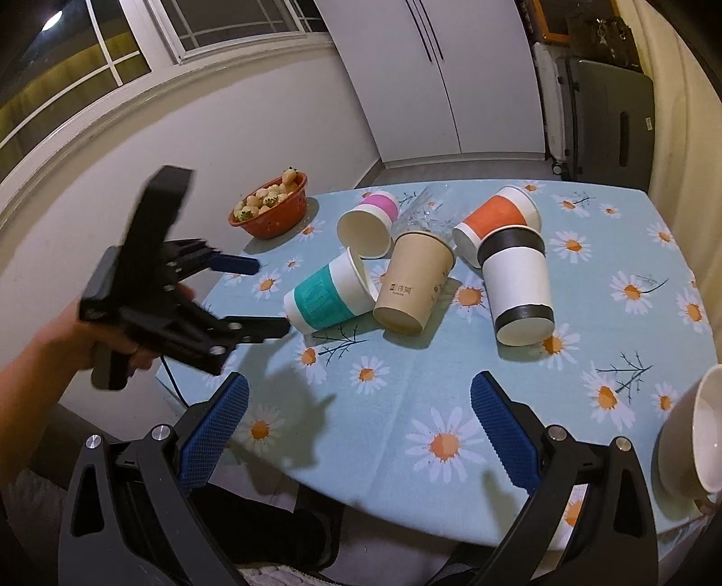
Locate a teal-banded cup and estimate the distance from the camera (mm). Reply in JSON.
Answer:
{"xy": [326, 295], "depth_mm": 273}

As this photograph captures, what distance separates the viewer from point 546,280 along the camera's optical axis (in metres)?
0.19

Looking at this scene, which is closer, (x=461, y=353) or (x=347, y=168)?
(x=461, y=353)

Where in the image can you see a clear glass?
(424, 211)

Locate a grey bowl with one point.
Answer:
(695, 442)

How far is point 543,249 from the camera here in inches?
8.41

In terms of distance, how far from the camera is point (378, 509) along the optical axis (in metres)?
0.17

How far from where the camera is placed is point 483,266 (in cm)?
24.1

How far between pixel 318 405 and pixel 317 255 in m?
0.25

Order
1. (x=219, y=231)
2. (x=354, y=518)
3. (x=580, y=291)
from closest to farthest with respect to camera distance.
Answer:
(x=580, y=291), (x=354, y=518), (x=219, y=231)

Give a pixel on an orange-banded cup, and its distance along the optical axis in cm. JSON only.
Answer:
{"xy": [494, 216], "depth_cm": 25.8}

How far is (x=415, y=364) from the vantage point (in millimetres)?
249

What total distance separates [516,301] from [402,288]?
0.330ft

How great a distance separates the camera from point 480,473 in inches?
6.39

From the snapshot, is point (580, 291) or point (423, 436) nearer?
point (423, 436)

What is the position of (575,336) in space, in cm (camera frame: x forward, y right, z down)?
(19.8, 20.4, 3.4)

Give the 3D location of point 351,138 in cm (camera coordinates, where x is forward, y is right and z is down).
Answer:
(135.0, -3.2, -89.0)

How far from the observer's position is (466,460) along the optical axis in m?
0.17

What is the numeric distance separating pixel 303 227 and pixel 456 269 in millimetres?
319

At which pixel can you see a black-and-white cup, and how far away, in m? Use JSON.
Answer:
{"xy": [518, 283], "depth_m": 0.196}

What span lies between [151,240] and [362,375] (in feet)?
0.70

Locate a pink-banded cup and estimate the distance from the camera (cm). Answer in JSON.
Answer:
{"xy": [368, 221], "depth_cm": 33.6}

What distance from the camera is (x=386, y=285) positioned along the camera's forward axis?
0.26m
